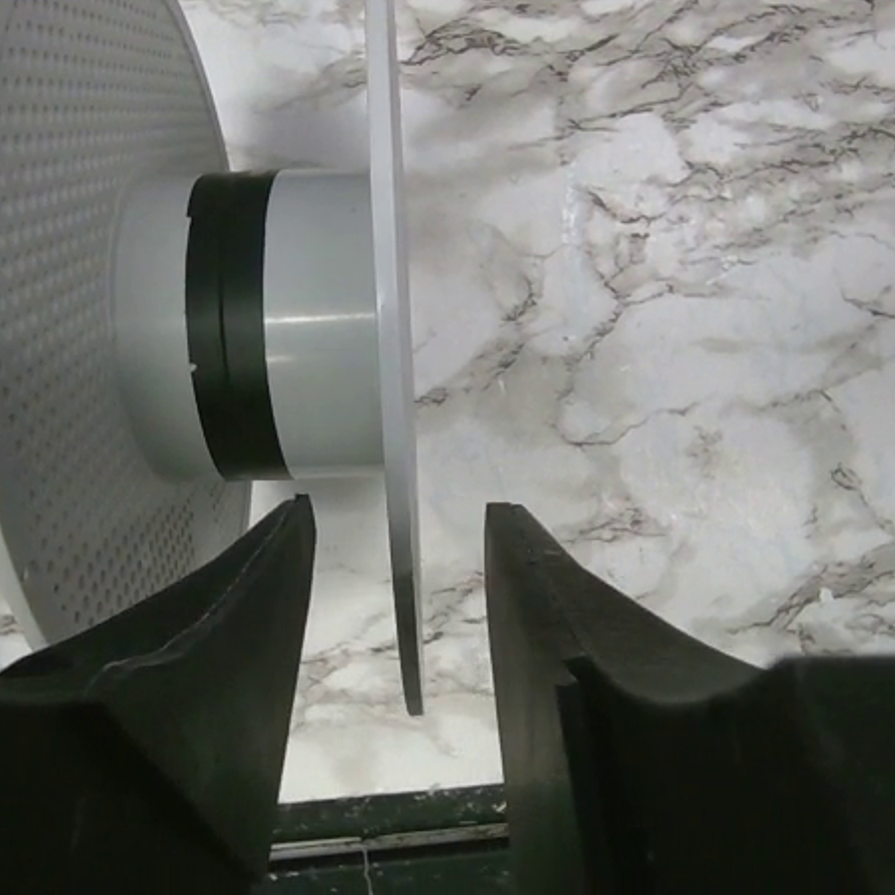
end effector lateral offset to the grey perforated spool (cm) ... left 6.2
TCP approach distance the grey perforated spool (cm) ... 6.1
